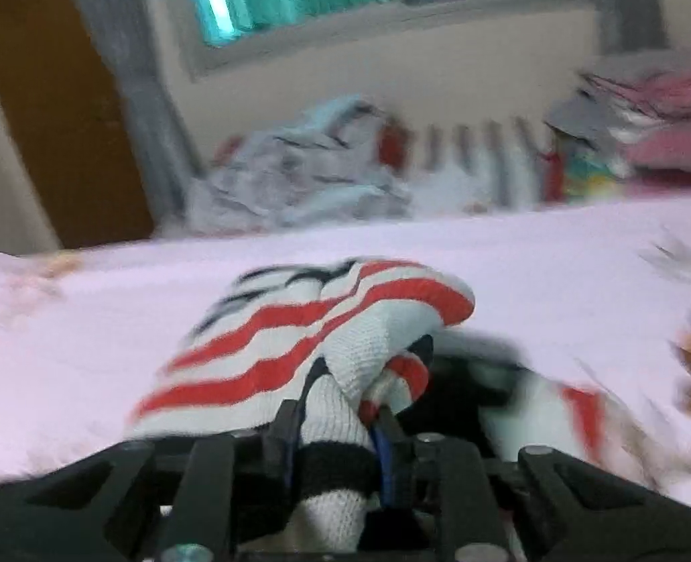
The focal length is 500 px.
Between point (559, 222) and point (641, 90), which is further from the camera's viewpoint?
point (641, 90)

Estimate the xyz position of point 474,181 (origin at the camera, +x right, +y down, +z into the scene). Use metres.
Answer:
(0.342, -0.266, 1.283)

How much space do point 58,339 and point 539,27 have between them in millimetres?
1719

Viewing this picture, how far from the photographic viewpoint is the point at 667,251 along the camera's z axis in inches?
14.55

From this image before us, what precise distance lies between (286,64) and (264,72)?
97 millimetres

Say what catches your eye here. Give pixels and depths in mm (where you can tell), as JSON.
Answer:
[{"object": "striped garment", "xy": [308, 338]}, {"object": "sheet", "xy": [80, 311], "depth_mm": 554}]

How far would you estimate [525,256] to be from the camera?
421 millimetres

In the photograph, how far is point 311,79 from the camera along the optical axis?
5.864 feet

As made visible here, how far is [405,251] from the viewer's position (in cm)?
47.8

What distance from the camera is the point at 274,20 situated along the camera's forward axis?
1.812 metres

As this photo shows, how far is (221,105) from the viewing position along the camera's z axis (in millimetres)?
1922

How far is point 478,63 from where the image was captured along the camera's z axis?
5.332 ft

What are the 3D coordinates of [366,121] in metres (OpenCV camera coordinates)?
(0.065, -0.486, 1.465)

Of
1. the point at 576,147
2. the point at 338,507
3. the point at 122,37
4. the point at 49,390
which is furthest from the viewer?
the point at 122,37

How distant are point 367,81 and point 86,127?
135.8 cm

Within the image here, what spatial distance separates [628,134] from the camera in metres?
0.803

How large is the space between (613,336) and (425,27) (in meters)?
1.603
